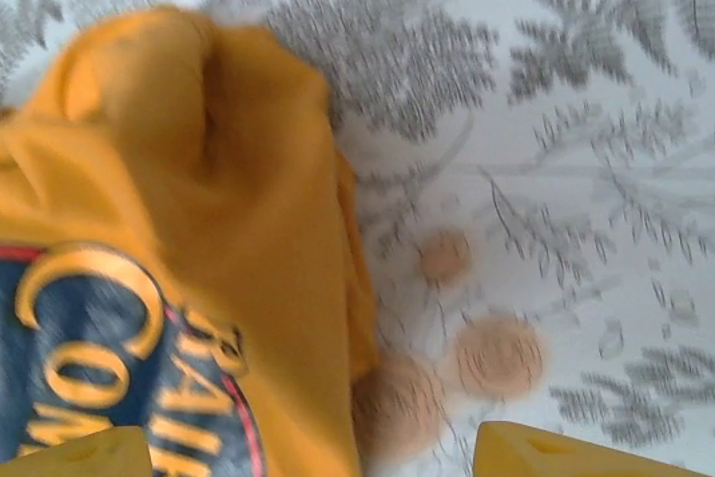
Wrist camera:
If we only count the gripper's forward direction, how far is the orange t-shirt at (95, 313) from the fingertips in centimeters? 6.1 centimeters along the approach axis.
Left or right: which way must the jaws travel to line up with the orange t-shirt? Left, no doubt.
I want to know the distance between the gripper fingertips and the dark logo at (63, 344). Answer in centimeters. About 9.2 centimeters straight-line.
